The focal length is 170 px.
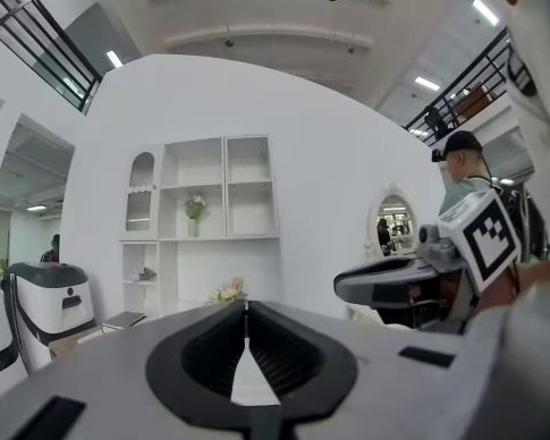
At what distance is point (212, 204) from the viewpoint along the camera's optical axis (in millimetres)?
1129

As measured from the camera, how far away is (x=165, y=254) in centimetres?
90.1

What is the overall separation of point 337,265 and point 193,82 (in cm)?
204.2

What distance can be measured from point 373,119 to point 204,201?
1718 mm

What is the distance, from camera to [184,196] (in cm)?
101.8

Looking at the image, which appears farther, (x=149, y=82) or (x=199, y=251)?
(x=149, y=82)

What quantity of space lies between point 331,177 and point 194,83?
1539 mm

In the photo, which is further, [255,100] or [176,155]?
[255,100]

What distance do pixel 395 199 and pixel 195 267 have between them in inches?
65.77

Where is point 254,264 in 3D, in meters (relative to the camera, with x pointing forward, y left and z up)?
(1.131, 0.133, -0.304)

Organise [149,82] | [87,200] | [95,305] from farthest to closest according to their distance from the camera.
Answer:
[149,82], [87,200], [95,305]

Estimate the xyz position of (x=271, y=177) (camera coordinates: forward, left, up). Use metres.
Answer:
(0.981, 0.016, 0.247)

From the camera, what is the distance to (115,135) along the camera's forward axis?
108.0 centimetres

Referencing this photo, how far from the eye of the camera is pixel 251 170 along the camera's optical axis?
1197 mm

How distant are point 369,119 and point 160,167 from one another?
183.2cm

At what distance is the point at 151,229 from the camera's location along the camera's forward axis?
825 millimetres

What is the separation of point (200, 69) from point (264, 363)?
2.173 m

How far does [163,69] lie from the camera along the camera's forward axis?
1.265m

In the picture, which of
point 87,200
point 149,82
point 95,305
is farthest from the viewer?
point 149,82

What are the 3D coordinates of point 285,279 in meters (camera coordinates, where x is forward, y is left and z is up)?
(1.088, -0.072, -0.385)

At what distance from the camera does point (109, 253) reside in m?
0.942

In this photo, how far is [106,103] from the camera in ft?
3.687
